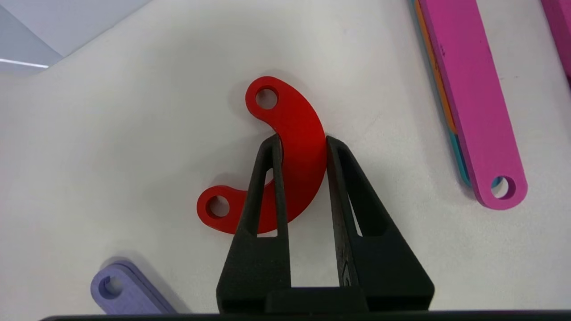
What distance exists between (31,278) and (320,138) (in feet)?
0.472

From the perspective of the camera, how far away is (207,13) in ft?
0.424

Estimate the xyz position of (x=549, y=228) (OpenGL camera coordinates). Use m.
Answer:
(0.115, -0.030, -0.123)

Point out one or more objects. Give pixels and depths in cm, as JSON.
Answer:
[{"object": "red C-shaped curve", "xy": [290, 116], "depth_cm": 12.2}, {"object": "pink strip", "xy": [472, 102], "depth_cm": 11.6}, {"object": "purple strip", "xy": [121, 290], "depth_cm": 12.4}]

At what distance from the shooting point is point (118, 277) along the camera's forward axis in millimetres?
122

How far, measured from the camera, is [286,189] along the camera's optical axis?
0.405ft

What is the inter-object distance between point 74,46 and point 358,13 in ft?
0.422

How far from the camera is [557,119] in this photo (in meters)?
0.123

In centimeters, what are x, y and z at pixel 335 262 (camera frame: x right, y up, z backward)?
(2.3, -4.6, -12.5)

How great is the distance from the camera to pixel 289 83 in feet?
0.417

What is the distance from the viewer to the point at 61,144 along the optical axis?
12.9cm

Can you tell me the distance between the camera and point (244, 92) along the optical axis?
5.02 inches

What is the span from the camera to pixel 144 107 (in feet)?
0.422

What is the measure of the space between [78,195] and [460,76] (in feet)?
0.565

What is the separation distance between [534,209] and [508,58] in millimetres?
66
